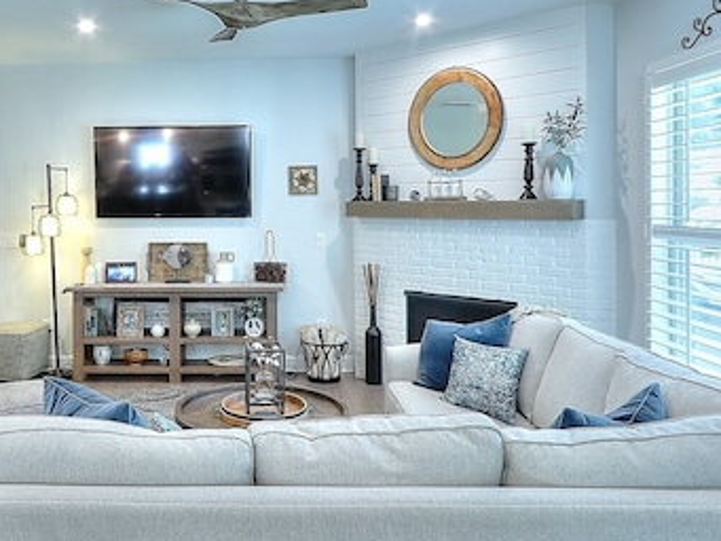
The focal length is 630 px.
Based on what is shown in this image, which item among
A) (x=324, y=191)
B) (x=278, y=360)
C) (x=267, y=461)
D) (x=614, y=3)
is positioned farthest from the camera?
(x=324, y=191)

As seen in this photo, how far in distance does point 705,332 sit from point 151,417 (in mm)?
2870

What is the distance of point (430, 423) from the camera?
1.66 meters

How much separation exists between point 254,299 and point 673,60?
10.9 feet

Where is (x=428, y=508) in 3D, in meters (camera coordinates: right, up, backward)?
(0.14, -0.53, -1.51)

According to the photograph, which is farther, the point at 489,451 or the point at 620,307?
the point at 620,307

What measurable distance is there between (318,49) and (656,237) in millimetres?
2713

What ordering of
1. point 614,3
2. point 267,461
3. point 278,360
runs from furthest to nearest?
point 614,3 → point 278,360 → point 267,461

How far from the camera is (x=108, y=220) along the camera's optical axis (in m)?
5.12

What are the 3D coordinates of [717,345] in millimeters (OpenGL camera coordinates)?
(1704, -349, -3497)

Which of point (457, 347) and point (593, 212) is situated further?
point (593, 212)

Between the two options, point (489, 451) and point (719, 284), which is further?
point (719, 284)

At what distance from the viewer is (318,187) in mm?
5358

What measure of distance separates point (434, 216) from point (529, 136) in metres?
0.87

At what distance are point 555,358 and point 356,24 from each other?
8.46 ft

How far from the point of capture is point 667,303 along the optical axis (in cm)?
395

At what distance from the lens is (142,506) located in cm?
141

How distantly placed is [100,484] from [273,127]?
417cm

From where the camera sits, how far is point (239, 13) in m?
3.02

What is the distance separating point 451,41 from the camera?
4688mm

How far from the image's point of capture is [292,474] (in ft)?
5.09

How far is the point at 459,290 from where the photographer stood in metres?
4.86

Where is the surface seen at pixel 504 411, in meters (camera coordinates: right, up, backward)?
(0.62, -0.62, -3.06)
